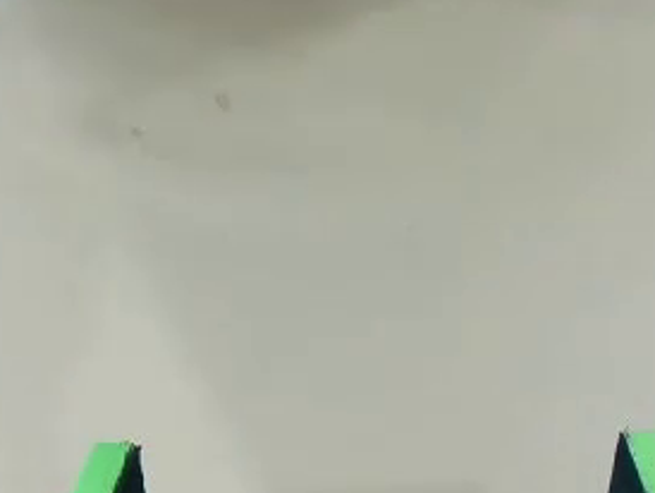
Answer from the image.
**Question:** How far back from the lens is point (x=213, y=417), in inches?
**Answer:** 18.5 inches

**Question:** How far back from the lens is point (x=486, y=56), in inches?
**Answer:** 18.8 inches

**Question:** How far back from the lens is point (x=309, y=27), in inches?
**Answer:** 19.9 inches

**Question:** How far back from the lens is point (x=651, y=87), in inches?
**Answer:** 17.7 inches

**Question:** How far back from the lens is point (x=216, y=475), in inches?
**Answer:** 18.3 inches

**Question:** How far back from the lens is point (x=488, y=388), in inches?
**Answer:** 17.3 inches

